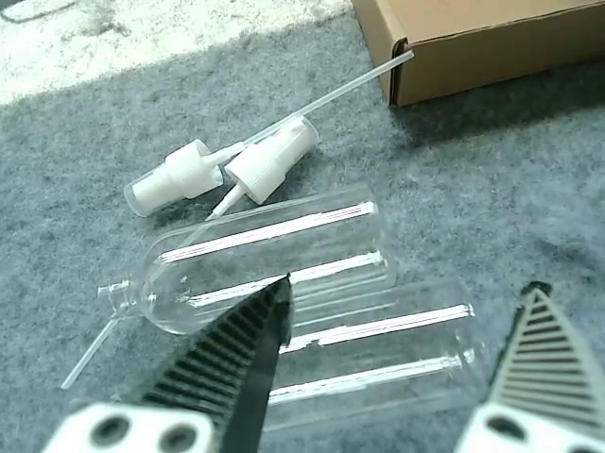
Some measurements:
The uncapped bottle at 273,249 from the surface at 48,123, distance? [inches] 5.9 inches
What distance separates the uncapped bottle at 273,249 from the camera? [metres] 0.188 metres
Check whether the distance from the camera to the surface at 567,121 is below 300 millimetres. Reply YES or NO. YES
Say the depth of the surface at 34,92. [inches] 9.6 inches
